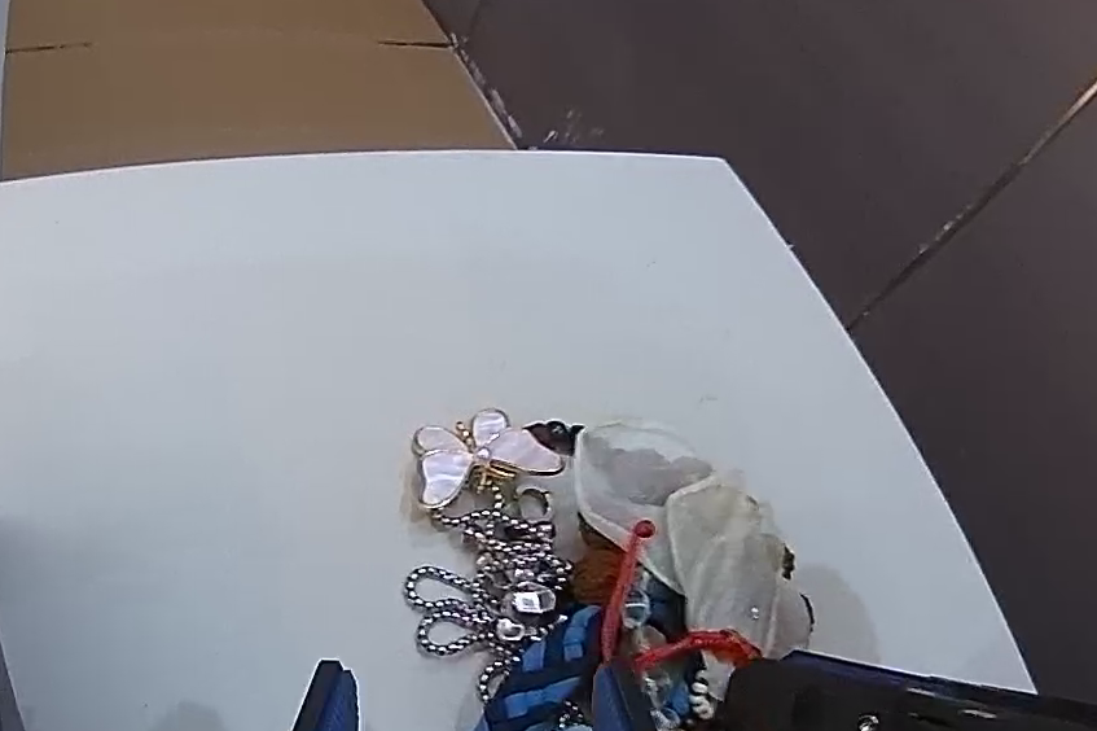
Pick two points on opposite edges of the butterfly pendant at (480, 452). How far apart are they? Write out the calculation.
Physical span ≈ 3.3 cm
Opposite edges: (419, 472), (533, 436)
Apparent span = √((533 - 419)² + (472 - 436)²) = 120 px
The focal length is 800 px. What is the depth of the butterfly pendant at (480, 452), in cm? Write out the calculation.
Distance = focal length × physical span / apparent span = 800 × 3.3 / 120 = 22.0 cm
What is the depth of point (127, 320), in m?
0.205
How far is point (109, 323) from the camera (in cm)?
20.2
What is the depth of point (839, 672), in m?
0.160
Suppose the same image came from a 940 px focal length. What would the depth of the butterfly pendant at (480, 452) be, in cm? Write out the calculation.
Distance = focal length × physical span / apparent span = 940 × 3.3 / 120 = 25.9 cm
